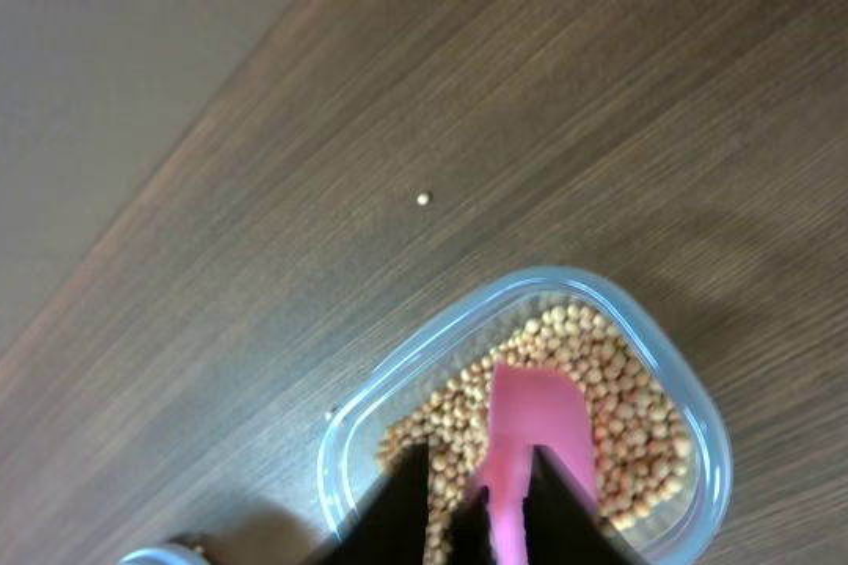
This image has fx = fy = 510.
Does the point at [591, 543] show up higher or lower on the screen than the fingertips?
lower

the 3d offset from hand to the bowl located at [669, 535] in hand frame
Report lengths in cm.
6.3 centimeters right / 7.5 centimeters down / 4.6 centimeters forward

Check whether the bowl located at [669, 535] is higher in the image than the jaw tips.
no

